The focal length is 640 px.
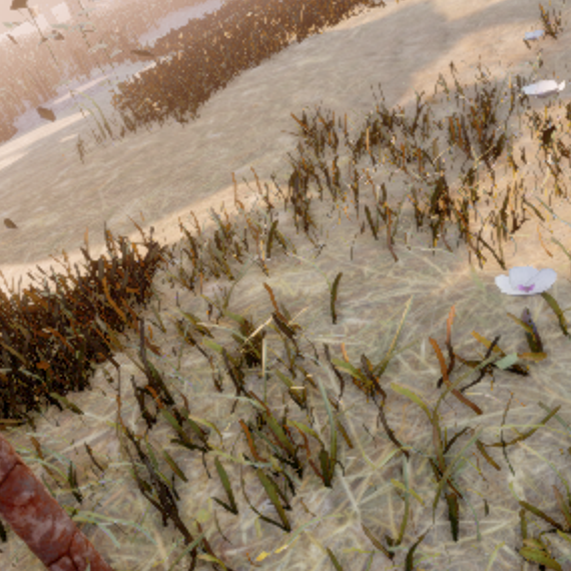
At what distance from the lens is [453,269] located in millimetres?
3822

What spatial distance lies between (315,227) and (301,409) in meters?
2.10

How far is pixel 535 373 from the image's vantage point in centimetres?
276

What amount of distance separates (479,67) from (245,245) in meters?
4.03

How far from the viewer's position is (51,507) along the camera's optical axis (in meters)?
2.20

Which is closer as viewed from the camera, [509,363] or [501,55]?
[509,363]

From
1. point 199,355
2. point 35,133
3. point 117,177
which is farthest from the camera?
point 35,133

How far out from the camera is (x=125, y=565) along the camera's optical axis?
2543 mm

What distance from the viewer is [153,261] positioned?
16.1 feet

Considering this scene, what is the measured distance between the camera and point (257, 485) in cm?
270

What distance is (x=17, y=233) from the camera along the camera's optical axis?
8035mm

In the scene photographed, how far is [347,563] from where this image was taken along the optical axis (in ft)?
7.33

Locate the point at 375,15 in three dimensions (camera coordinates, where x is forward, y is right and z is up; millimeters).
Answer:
(11237, 1577, 4719)

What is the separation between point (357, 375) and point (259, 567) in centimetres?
87

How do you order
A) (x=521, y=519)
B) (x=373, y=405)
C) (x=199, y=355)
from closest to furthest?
(x=521, y=519) < (x=373, y=405) < (x=199, y=355)

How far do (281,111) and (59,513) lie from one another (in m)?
7.24

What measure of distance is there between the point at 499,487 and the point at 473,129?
479cm

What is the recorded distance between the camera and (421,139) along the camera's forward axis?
6475mm

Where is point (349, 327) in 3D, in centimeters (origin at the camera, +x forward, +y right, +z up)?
(353, 35, -23)

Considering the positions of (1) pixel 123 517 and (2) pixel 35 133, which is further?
(2) pixel 35 133

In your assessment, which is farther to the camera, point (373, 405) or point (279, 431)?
point (373, 405)

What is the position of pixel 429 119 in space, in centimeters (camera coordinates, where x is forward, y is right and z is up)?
(698, 157, 181)

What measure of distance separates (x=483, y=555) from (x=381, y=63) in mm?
8128
